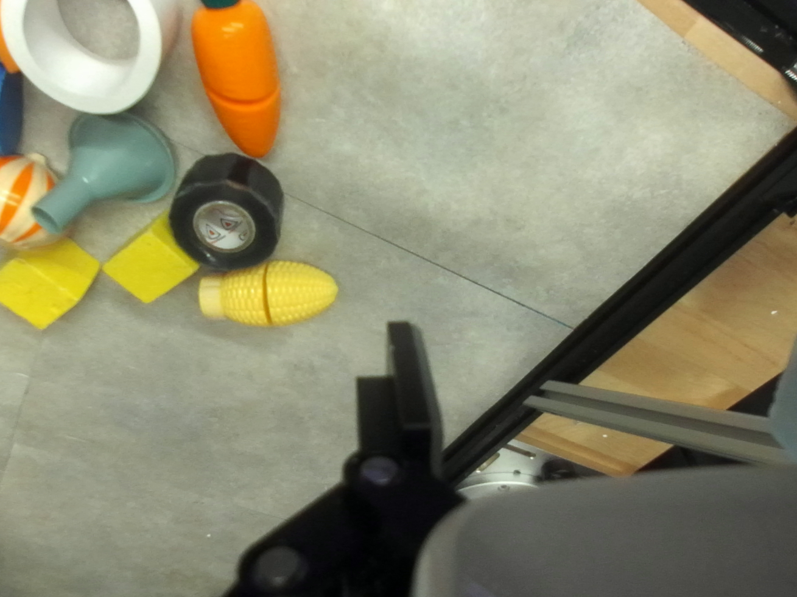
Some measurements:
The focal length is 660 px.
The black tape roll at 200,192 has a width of 54 millimetres.
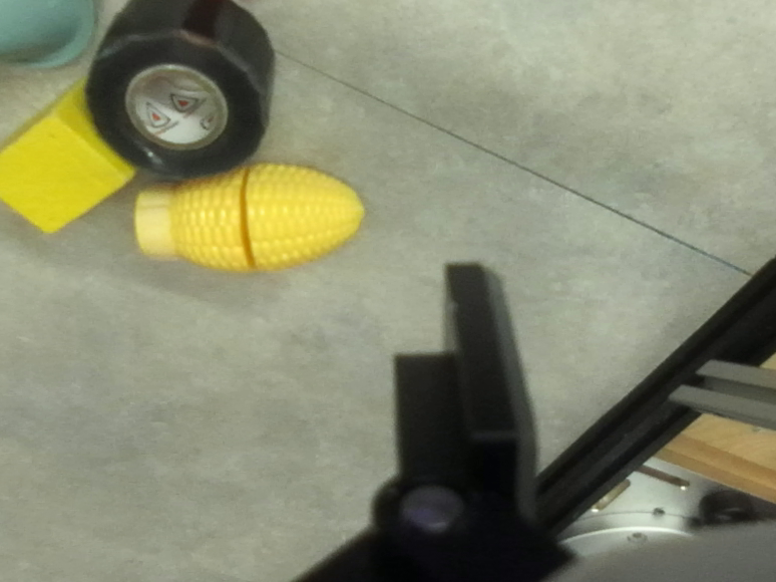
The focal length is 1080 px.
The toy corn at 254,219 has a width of 36 millimetres.
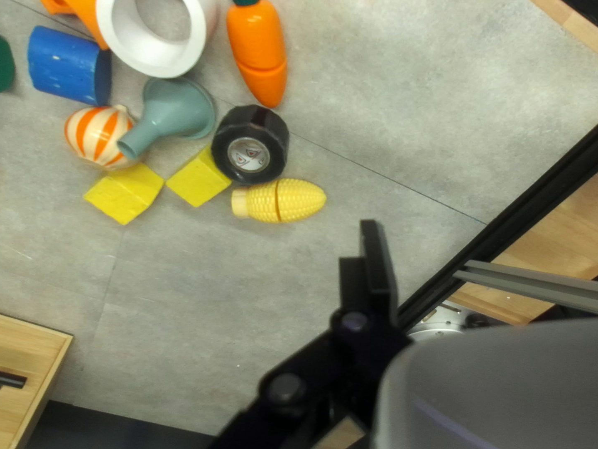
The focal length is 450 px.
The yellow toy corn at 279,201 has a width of 36 millimetres.
